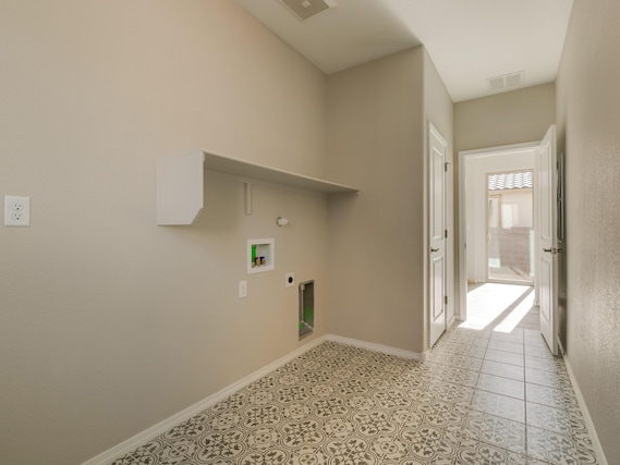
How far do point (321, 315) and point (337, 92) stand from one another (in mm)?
2303

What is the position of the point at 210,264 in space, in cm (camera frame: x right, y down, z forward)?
(-65, 21, 211)

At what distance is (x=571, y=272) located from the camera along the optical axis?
235 cm

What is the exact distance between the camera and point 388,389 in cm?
226

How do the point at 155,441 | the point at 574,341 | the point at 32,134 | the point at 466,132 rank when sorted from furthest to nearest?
1. the point at 466,132
2. the point at 574,341
3. the point at 155,441
4. the point at 32,134

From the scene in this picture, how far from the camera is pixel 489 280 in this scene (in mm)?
6574

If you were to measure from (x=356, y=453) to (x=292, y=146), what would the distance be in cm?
230

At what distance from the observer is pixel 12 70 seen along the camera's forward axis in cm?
132

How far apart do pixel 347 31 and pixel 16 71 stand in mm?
2193

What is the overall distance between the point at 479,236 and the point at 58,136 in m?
7.18

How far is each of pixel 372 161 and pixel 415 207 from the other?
2.04 feet

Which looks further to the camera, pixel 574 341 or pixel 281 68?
pixel 281 68

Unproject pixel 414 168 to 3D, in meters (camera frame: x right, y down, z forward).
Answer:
(0.93, -0.57, 2.76)

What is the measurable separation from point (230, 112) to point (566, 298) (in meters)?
3.13

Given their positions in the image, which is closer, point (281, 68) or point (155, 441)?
point (155, 441)

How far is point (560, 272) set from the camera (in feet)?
8.97

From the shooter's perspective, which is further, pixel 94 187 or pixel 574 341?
pixel 574 341

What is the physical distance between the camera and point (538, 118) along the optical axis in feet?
11.3

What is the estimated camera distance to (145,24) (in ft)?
5.79

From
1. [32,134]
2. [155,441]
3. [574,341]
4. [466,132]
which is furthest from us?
[466,132]

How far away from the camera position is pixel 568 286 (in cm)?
250

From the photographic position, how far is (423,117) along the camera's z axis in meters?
2.73

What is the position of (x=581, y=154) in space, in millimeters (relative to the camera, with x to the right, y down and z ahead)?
(1788, -517, 2006)
